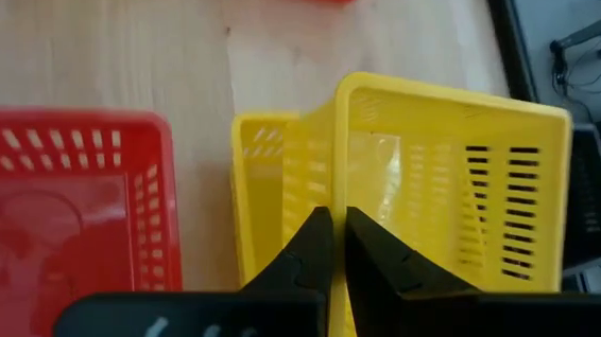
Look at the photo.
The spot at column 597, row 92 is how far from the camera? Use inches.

Around 82.3 inches.

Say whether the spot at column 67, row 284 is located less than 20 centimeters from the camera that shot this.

Yes.

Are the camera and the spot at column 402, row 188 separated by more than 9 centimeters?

Yes.

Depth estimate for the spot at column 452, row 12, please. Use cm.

Around 33.5 centimeters.

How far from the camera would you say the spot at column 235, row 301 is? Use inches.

Around 1.4 inches.

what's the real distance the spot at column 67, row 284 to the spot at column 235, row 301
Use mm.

Around 158 millimeters.

